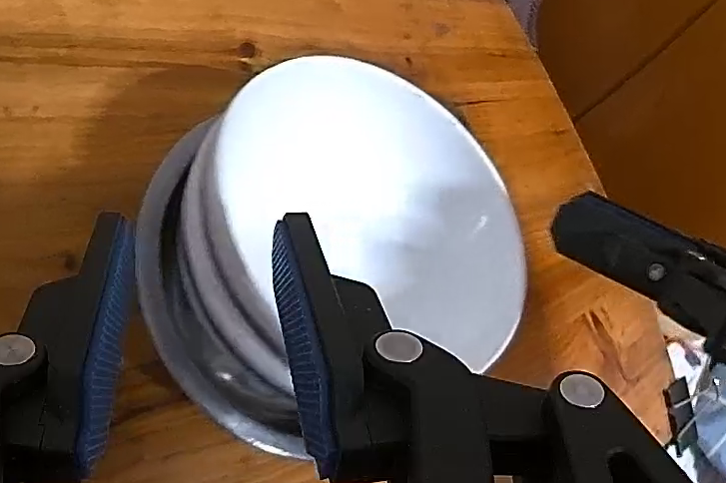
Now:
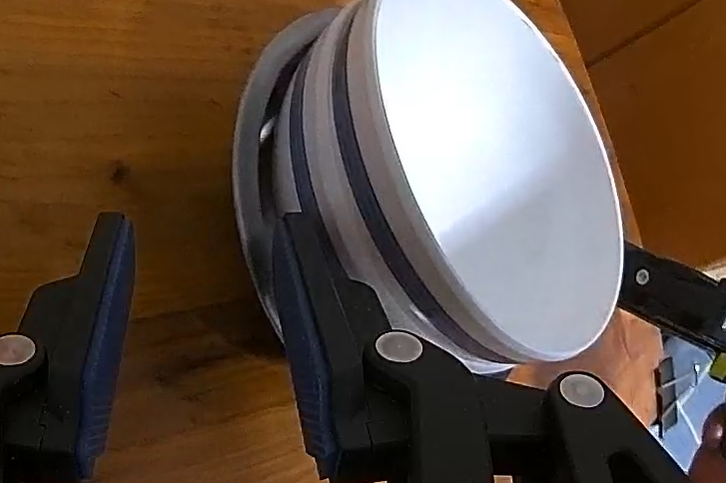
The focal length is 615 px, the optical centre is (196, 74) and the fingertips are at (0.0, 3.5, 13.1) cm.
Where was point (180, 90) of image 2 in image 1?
[121, 189]
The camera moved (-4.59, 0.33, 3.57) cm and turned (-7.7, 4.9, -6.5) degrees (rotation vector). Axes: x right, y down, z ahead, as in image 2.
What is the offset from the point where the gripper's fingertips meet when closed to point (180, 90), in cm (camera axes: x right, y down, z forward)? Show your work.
In image 1: (121, 189)
Lens distortion: small
Corrected for the turn = (121, 189) rotated by (7.7, -4.9, 6.5) degrees = (61, 94)
Parallax in x = 61 - 180 = -119 px
Pixels from centre = 61 - 196 = -135 px
Depth = (focal length · move right - pixels from centre · move ahead) / parallax = (615 · (-4.59) - (-135) · 3.57) / (-119) = (-2822.85 - (-481.95)) / (-119) = -2340.9 / (-119) = 19.7 cm
Right of the camera = (x - centre x) · depth / focal length = (180 - 196) · 19.7 / 615 = -0.5 cm
Down from the camera = (y - centre y) · depth / focal length = (90 - 74) · 19.7 / 615 = 0.5 cm
From the fingertips = (right, down, depth) - fingertips = (-0.5, 0.5, 19.7) - (0.0, 3.5, 13.1) = (-0.5, -3.0, 6.6) cm
Between the fingers? no
